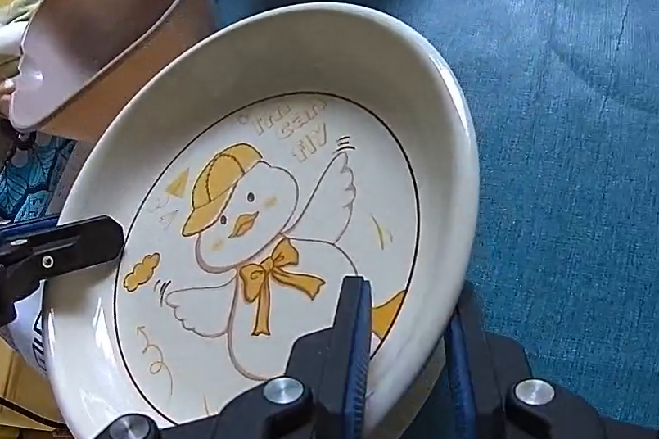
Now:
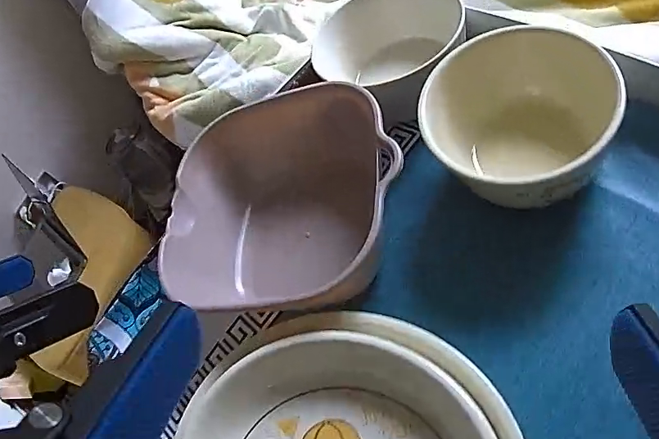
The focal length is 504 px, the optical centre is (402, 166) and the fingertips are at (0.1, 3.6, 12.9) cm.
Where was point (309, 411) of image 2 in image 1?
[197, 157]
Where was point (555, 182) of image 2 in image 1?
out of view
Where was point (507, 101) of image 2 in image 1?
out of view
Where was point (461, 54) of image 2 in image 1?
out of view
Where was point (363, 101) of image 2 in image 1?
out of view
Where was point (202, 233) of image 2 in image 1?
[54, 85]
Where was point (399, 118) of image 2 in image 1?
out of view
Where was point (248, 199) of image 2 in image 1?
[99, 54]
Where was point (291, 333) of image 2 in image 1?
[159, 69]
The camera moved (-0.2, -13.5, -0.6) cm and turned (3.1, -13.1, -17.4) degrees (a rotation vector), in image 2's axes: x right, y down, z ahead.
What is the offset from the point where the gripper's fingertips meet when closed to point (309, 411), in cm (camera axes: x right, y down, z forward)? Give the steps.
Match in image 1: (197, 157)
Lens distortion: too large to triangulate
Estimated depth: about 23.8 cm
Right of the camera: about -4.9 cm
Down from the camera: about 12.8 cm
From the fingertips = (right, down, depth) - fingertips = (-4.9, 12.8, 23.8) - (0.1, 3.6, 12.9) = (-5.0, 9.2, 10.9) cm
Between the fingers? no
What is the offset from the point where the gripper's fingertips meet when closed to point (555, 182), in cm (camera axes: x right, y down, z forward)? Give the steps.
Match in image 1: out of view, so can't triangulate
Estimated depth: about 24.0 cm
Right of the camera: about 7.5 cm
Down from the camera: about 0.8 cm
From the fingertips = (right, down, depth) - fingertips = (7.5, 0.8, 24.0) - (0.1, 3.6, 12.9) = (7.4, -2.8, 11.1) cm
Between the fingers? no
